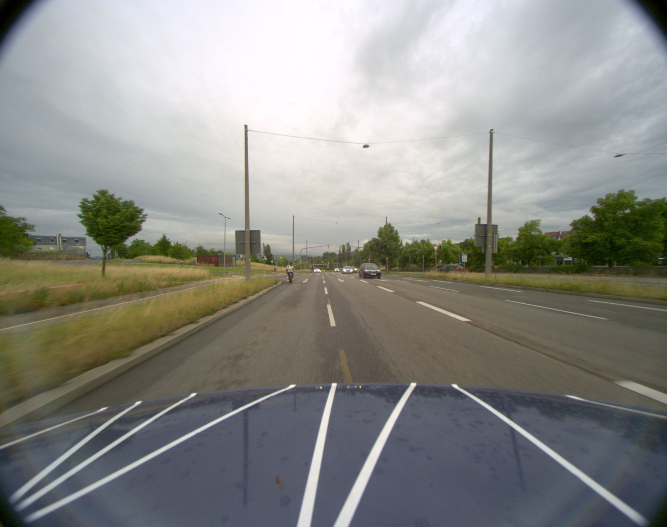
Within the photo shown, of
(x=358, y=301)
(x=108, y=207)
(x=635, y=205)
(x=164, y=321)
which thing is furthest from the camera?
(x=635, y=205)

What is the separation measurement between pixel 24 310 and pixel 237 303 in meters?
6.92

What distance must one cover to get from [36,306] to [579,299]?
21.8m

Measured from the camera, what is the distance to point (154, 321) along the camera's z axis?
5.71 m

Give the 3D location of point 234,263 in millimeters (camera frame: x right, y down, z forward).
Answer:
(-26997, -615, 63210)

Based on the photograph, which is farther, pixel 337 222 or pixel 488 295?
pixel 337 222

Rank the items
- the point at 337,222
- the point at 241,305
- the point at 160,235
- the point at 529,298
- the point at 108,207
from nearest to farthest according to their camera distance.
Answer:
the point at 241,305
the point at 529,298
the point at 108,207
the point at 337,222
the point at 160,235

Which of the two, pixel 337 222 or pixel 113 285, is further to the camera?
pixel 337 222

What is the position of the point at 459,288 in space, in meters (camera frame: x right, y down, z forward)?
(7.84, 1.38, 14.73)

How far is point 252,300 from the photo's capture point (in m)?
10.3

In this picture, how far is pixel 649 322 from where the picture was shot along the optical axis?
6334 mm

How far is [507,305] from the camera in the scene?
28.5ft

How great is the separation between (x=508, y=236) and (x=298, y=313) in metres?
51.6

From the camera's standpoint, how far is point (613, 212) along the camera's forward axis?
2653 centimetres

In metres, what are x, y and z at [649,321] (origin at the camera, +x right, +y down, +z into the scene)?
(8.72, 1.52, 6.49)

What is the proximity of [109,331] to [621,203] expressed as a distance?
43066 mm

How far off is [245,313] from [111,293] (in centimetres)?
829

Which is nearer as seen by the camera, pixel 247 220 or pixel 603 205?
pixel 247 220

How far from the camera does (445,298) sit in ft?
34.2

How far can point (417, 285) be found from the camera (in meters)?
16.5

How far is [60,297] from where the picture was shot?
9410 mm

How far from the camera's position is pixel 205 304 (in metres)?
7.69

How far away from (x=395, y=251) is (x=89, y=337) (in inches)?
1671
